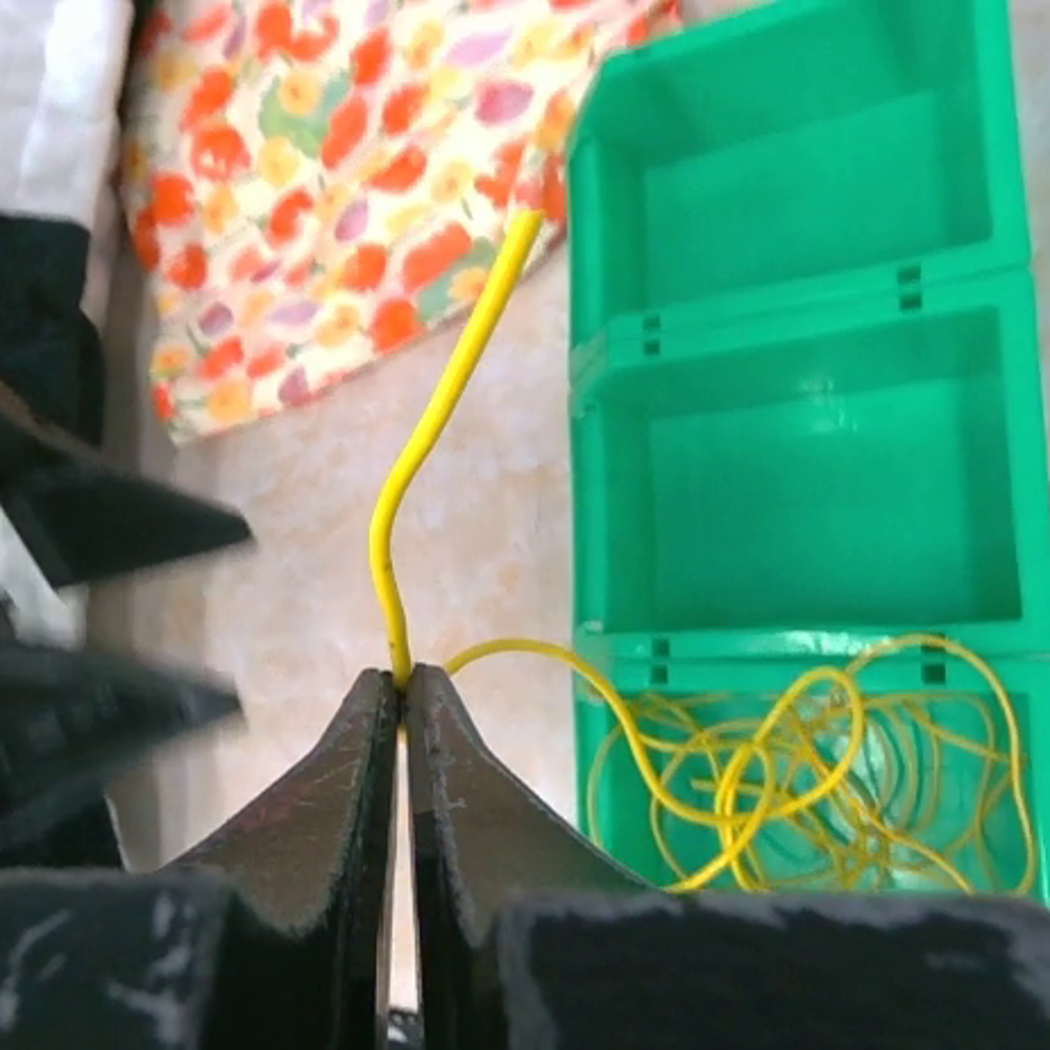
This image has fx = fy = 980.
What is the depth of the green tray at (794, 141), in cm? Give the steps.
Real size ≈ 17.7 cm
Edge pixels: (568, 194), (1015, 114)
Size in the image = sqrt((1015 - 568)^2 + (194 - 114)^2) = 454 px
Depth = focal length * real size / size in the image = 980 * 17.7 / 454 = 38.2 cm
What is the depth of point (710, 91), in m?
0.401
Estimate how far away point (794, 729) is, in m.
0.340
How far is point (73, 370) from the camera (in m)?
0.553
